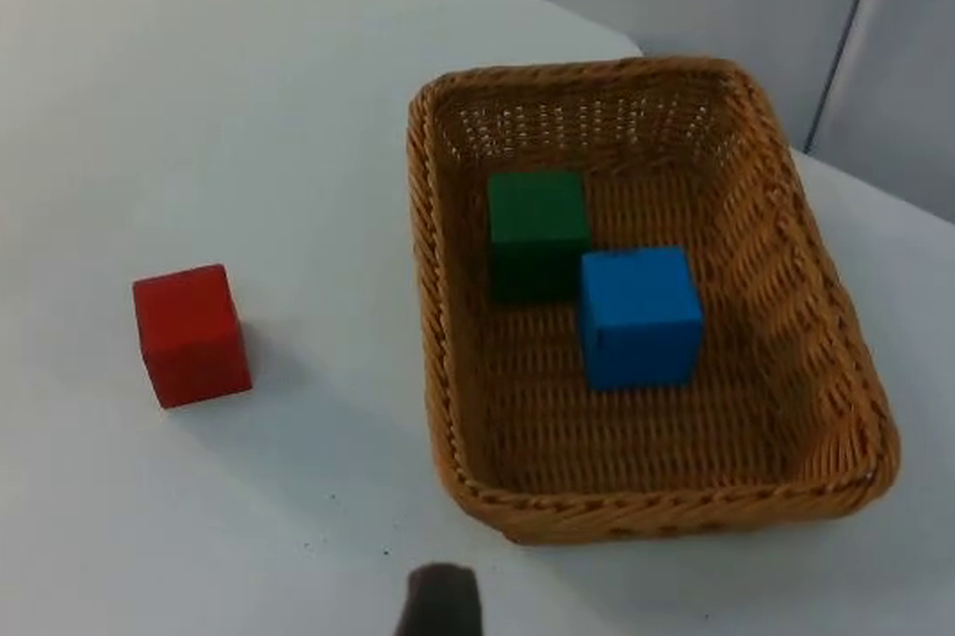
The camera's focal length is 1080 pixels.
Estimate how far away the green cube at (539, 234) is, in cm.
57.3
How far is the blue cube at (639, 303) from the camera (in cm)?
53.6
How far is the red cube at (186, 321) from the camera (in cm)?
55.7
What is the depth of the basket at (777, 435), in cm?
50.9
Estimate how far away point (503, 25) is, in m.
0.753
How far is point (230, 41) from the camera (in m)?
0.756
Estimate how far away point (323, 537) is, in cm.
51.8
